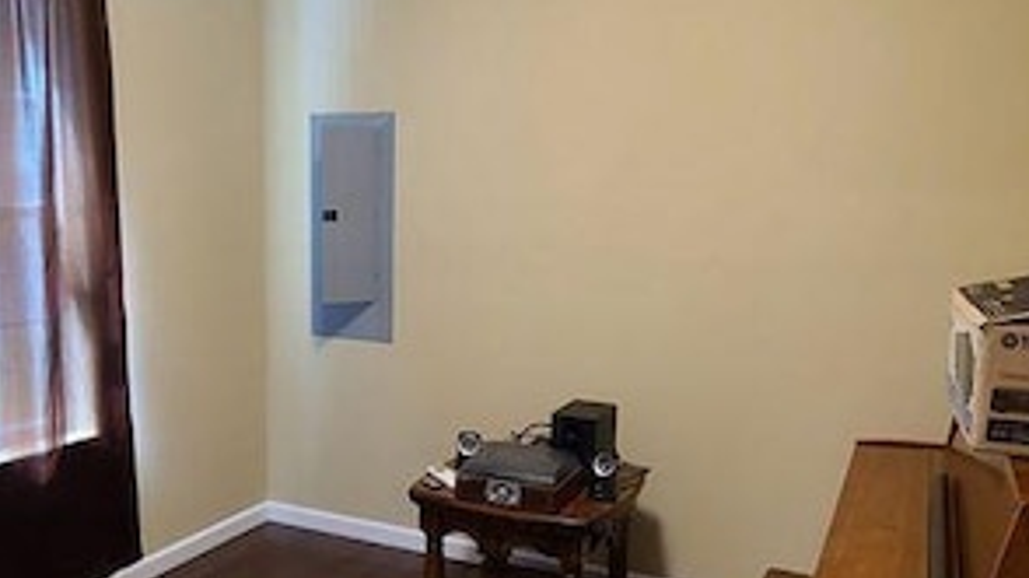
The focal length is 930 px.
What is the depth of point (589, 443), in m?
3.057
